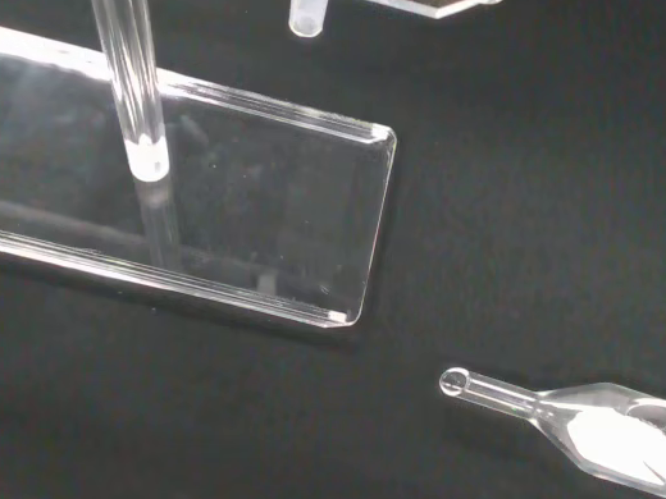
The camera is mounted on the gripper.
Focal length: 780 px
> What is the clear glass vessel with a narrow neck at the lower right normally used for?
Holding a liquid or powder
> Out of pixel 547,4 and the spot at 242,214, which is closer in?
spot at 242,214
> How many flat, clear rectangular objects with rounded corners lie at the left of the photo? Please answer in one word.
One
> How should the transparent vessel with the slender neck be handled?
It should be gripped gently by its wider body, since the slender neck may break easily.
